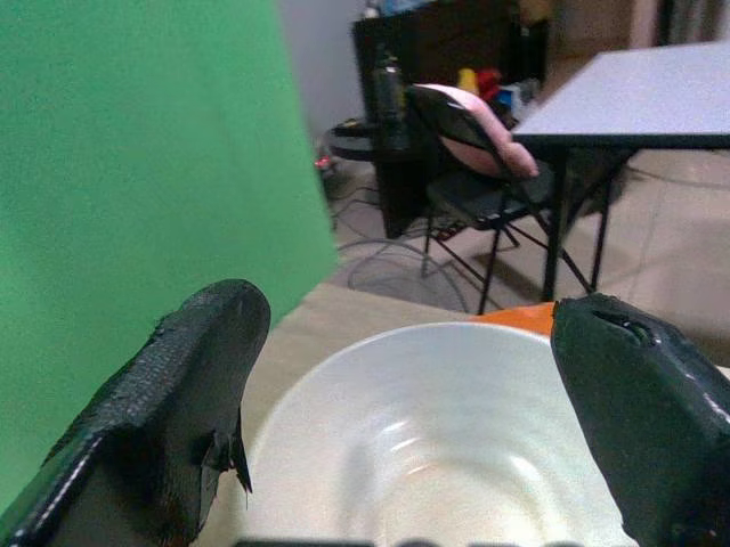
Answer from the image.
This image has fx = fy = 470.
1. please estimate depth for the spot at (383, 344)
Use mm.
I'd estimate 249mm.
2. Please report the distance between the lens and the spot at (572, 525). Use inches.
It's 7.4in away.
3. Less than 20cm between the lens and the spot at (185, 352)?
yes
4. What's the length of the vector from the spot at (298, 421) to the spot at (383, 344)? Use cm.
It's about 5.8cm.
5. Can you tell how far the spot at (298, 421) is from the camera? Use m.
0.233m from the camera.
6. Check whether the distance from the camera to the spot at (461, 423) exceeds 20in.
no
